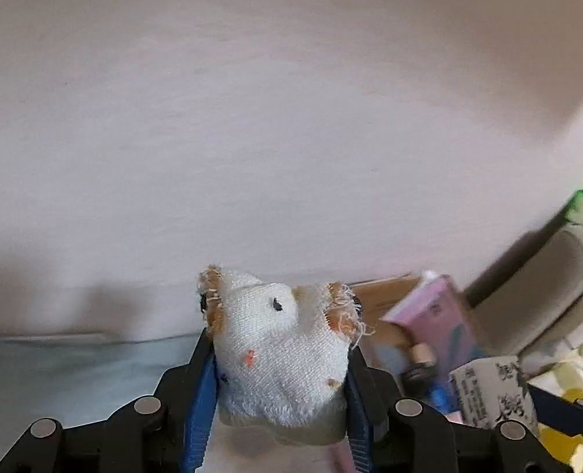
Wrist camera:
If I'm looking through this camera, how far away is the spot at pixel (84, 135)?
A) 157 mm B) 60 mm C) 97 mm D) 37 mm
A) 157 mm
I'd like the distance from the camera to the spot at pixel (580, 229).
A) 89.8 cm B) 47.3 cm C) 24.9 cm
B) 47.3 cm
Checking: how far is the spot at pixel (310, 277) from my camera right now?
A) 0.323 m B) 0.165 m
A) 0.323 m
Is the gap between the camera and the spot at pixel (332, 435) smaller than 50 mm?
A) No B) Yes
A) No
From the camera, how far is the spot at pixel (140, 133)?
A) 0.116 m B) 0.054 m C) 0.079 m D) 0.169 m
D) 0.169 m
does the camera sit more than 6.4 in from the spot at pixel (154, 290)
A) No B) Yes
B) Yes
